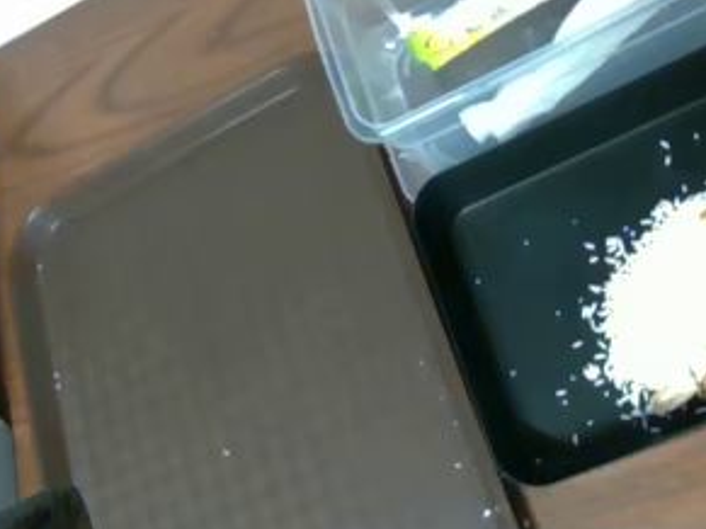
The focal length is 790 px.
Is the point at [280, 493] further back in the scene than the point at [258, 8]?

no

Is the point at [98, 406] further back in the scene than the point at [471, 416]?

yes

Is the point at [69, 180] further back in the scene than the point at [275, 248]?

yes

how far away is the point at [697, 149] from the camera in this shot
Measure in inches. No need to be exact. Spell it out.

seventeen inches

